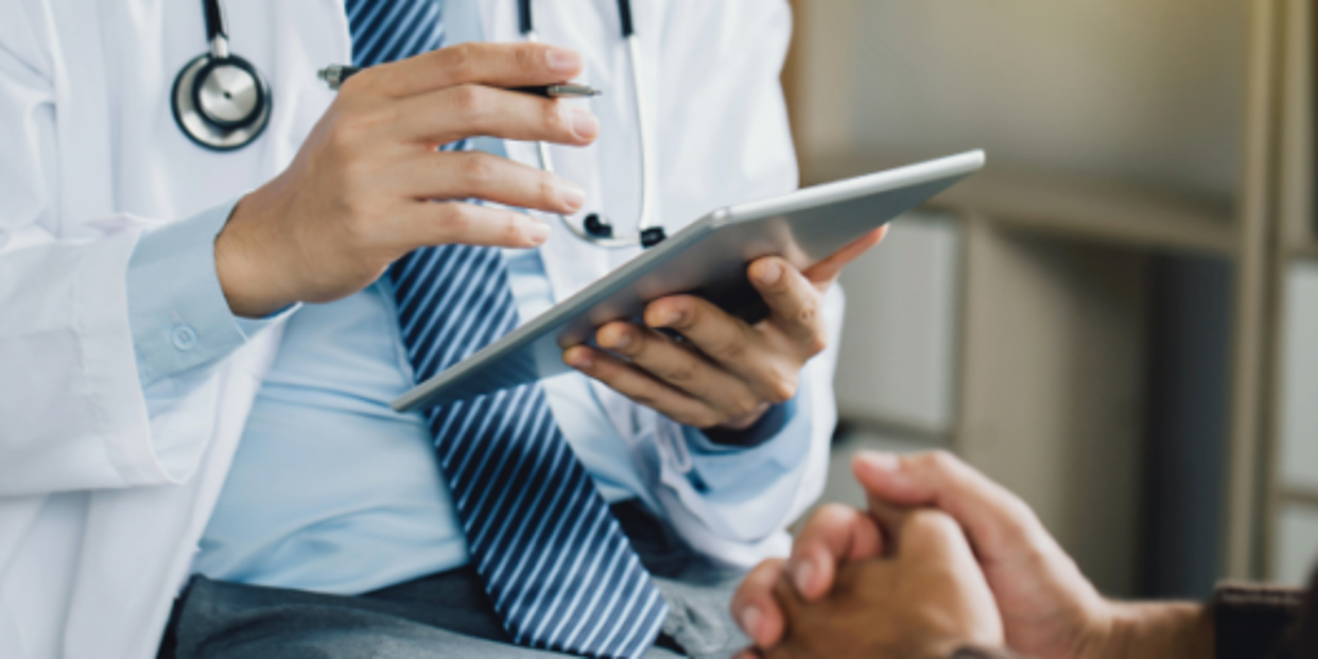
Prompt: longest dimension the white tablet at (700, 272)
Tell me briefly.
Response: Measured end to end, the white tablet at (700, 272) is approximately 26.0 cm.

Prompt: Depth of the white tablet at (700, 272) from the viewer? Tell me briefly.
Response: The camera is separated from the white tablet at (700, 272) by 65.3 cm.

